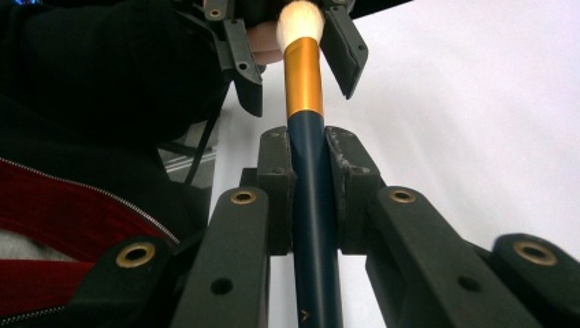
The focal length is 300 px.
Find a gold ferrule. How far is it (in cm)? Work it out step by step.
Location: (302, 52)
Edge pixels: (284, 78), (320, 76)
Size in the image = sqrt((320 - 284)^2 + (78 - 76)^2) = 36 px
Actual size ≈ 1.3 cm
Distance from the camera = focal length * actual size / size in the image = 300 * 1.3 / 36 = 10.8 cm
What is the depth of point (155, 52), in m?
0.276
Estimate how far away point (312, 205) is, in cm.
9.0
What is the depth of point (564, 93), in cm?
25.2
